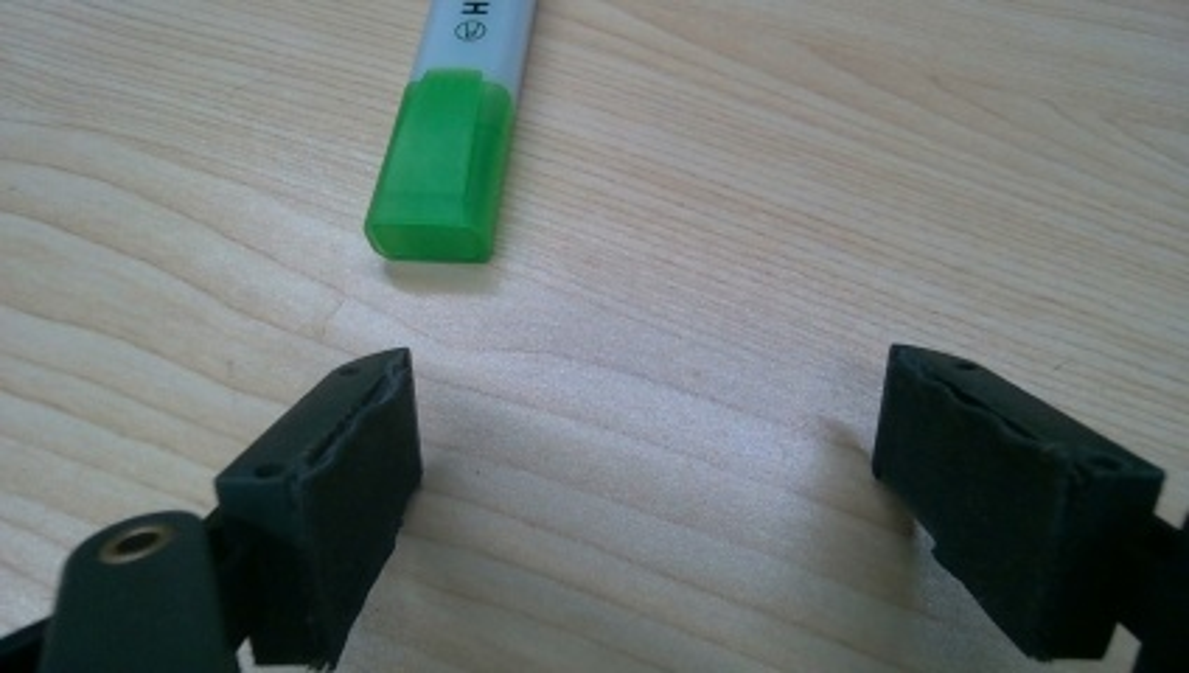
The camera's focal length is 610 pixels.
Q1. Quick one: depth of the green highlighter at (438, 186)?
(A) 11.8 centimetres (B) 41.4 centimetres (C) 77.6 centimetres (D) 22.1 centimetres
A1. (A) 11.8 centimetres

